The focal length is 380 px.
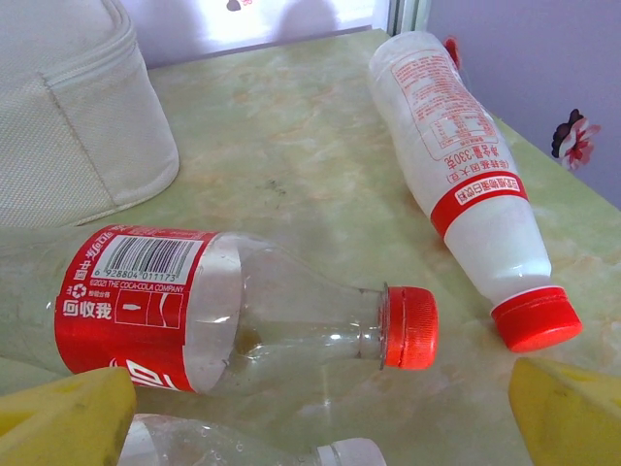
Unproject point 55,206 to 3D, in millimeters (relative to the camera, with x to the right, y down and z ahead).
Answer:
(-146, -16, 212)

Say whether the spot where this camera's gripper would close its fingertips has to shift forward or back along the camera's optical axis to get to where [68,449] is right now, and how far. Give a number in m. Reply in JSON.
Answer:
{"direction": "back", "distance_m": 0.021}

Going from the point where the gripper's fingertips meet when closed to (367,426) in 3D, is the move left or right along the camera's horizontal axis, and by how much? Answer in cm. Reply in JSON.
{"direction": "right", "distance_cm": 2.0}

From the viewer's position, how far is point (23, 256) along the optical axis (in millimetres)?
136

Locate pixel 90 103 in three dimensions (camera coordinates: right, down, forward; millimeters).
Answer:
(-112, -66, 189)

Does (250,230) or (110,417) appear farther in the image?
(250,230)

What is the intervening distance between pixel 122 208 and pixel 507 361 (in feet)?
0.747

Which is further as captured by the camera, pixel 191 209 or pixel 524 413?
pixel 191 209

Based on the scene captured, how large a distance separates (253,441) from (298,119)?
232 mm

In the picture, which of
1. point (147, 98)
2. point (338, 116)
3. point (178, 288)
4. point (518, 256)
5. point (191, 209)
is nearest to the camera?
point (178, 288)

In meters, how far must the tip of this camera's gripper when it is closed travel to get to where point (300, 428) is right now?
0.069

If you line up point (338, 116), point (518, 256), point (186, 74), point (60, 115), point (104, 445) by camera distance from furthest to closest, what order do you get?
1. point (186, 74)
2. point (338, 116)
3. point (60, 115)
4. point (518, 256)
5. point (104, 445)

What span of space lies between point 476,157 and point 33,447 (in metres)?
0.187

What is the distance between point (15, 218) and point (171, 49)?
26.1 centimetres

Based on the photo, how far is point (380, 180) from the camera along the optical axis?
0.249 meters

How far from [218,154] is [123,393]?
0.208m

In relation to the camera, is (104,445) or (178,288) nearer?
(104,445)

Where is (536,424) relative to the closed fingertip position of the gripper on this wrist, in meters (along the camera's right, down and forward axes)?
(0.048, 0.006, -0.010)

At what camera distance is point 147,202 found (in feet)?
0.791

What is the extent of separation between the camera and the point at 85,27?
0.657ft

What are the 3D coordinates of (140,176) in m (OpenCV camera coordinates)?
(-0.106, -0.035, 0.229)

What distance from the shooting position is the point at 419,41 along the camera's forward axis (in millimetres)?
237

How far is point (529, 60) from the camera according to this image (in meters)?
0.319

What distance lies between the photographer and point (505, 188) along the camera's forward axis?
0.173 m

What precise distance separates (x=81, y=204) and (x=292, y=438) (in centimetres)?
17.6

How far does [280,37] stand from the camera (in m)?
0.421

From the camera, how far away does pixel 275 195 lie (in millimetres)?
242
